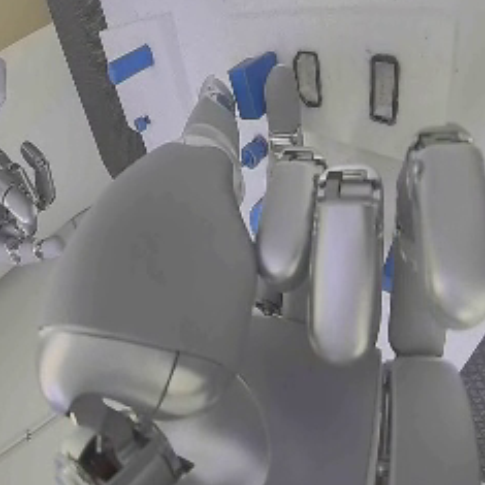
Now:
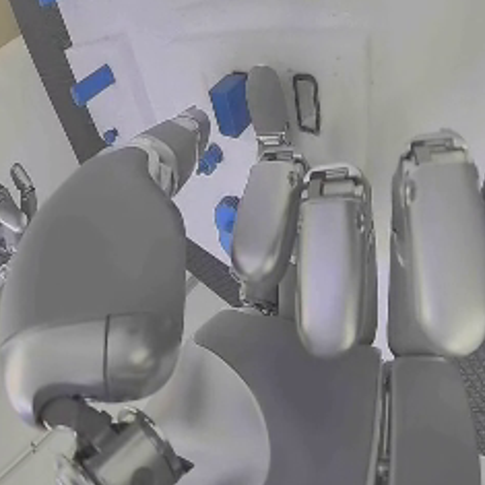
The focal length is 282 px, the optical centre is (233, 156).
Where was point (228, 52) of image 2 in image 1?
[290, 31]
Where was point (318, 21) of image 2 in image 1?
[402, 0]
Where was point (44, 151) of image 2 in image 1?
[64, 143]
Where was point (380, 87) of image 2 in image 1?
[463, 77]
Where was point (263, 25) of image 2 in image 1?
[338, 2]
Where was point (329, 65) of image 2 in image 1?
[414, 46]
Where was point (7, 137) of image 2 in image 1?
[28, 124]
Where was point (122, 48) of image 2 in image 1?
[165, 27]
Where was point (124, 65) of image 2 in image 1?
[166, 45]
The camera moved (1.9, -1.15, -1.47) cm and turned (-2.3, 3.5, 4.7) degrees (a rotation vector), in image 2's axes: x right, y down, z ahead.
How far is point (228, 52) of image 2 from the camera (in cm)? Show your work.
Match in image 1: (290, 31)
Lens distortion: too large to triangulate
Depth ≈ 13.4 cm
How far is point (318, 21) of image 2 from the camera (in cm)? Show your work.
Match in image 1: (402, 0)
Lens distortion: too large to triangulate
Depth ≈ 10.2 cm
